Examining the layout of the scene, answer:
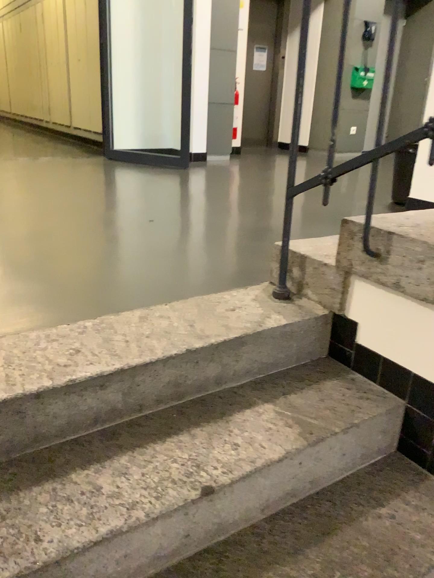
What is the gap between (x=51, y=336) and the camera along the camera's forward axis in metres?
1.27

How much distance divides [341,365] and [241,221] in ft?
4.13

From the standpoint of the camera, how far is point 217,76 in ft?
15.8

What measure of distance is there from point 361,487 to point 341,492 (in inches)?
2.4

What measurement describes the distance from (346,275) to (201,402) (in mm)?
570

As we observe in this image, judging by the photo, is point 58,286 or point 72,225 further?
point 72,225

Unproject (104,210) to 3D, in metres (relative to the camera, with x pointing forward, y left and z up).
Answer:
(2.71, 0.63, 0.41)

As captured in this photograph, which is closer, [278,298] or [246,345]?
[246,345]

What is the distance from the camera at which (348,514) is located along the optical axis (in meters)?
1.16

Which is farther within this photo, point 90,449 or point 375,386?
point 375,386

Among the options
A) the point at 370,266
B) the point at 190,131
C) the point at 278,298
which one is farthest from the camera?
the point at 190,131

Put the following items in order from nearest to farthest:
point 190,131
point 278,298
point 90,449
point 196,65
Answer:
point 90,449, point 278,298, point 196,65, point 190,131

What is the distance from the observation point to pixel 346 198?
322 cm

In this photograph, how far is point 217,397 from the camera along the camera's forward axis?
132 centimetres

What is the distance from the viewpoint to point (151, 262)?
6.22 feet

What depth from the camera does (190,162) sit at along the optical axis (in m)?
4.68

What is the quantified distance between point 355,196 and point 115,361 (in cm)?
251

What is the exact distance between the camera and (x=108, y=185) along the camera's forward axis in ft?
11.3

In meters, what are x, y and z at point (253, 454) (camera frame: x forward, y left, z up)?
(1.11, -0.09, -0.39)

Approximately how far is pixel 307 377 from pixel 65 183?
2.64 meters

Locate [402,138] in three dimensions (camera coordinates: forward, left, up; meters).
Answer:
(1.10, -0.43, 0.33)

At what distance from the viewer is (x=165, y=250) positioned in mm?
2047

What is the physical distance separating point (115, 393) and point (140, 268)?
721mm
